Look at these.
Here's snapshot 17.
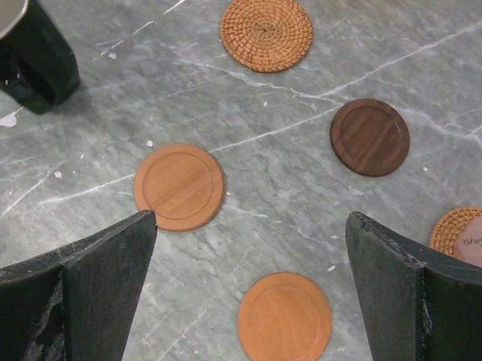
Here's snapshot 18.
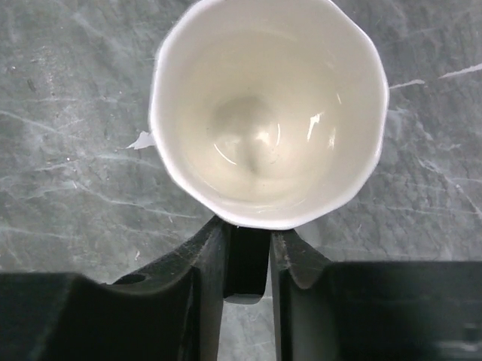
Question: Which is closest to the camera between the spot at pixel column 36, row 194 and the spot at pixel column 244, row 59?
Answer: The spot at pixel column 244, row 59.

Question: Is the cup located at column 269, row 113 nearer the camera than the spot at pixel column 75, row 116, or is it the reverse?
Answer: The cup located at column 269, row 113.

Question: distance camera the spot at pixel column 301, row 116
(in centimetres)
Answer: Around 14.2 centimeters.

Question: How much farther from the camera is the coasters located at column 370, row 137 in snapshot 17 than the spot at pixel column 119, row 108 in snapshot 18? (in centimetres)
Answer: 13.4 centimeters.

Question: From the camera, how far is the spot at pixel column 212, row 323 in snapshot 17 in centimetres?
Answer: Around 31.0 centimeters.

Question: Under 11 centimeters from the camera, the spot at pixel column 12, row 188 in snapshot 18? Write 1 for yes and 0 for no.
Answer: 0

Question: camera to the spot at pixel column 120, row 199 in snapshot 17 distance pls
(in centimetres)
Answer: Around 33.5 centimeters.

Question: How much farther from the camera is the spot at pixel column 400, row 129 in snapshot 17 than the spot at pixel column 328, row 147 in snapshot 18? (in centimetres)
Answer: 21.9 centimeters.

